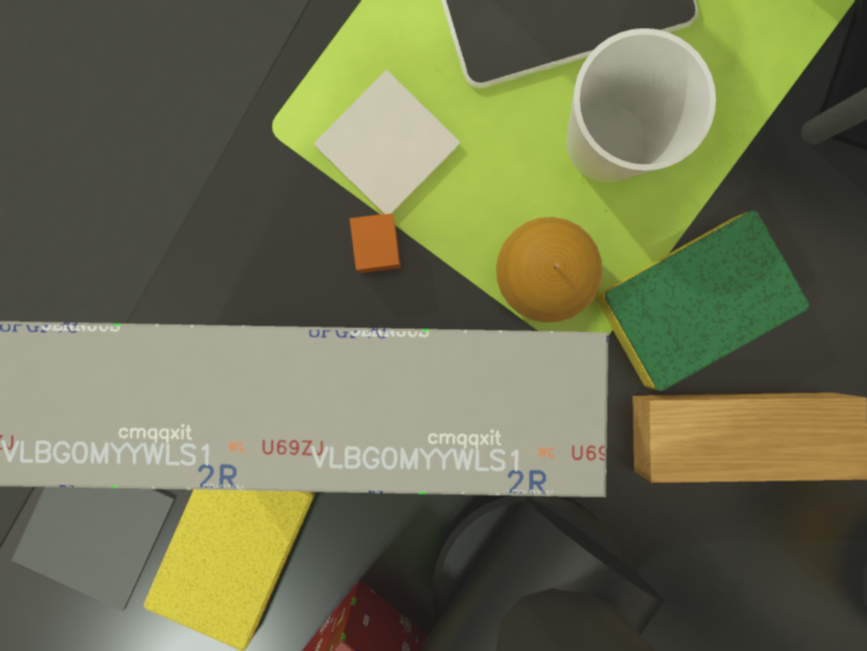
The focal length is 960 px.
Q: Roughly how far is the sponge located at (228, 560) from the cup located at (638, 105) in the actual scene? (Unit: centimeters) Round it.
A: 38 centimeters
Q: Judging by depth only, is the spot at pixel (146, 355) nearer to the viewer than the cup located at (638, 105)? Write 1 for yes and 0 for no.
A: 1
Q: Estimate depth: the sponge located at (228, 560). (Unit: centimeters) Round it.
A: 59 centimeters
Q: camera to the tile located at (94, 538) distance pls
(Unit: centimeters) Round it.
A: 61 centimeters
